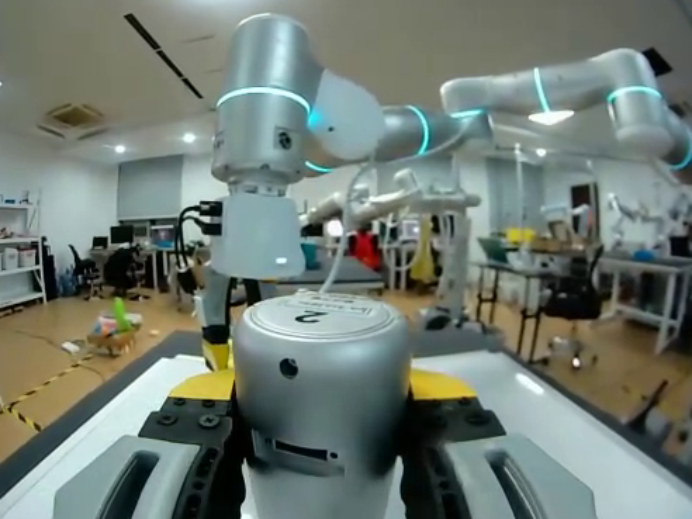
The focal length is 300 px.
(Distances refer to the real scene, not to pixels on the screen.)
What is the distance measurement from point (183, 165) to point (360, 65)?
374.5 cm

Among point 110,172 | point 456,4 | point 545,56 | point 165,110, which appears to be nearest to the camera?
point 456,4

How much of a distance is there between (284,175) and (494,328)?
216.6cm

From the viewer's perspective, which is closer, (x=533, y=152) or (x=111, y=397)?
(x=111, y=397)

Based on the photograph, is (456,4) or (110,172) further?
(110,172)

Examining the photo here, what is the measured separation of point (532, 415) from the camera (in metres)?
0.277

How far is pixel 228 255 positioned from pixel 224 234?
19 millimetres

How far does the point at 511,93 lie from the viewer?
17.36 inches

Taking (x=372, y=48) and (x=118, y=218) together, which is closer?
(x=372, y=48)

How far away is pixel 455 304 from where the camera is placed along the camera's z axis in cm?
214.2

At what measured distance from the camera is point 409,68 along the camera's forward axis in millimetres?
2545

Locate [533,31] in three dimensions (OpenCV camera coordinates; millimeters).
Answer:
(1638, -1870, 1569)

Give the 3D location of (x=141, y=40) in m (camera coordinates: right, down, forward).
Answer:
(-1.685, -1.822, 1.524)

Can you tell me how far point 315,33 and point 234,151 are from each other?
2.482 metres

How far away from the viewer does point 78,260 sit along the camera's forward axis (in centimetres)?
351.2

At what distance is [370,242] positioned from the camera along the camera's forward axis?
14.206ft

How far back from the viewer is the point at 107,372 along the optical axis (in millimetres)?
1531

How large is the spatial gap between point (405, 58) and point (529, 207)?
369.0 centimetres

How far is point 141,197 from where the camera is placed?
4475 mm

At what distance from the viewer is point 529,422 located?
0.868 ft

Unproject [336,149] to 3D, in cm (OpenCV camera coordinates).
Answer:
(-1.0, -12.6, 32.8)

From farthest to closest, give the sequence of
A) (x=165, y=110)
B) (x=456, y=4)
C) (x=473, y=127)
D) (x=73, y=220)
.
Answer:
(x=73, y=220)
(x=165, y=110)
(x=456, y=4)
(x=473, y=127)

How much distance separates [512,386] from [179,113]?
14.042 feet
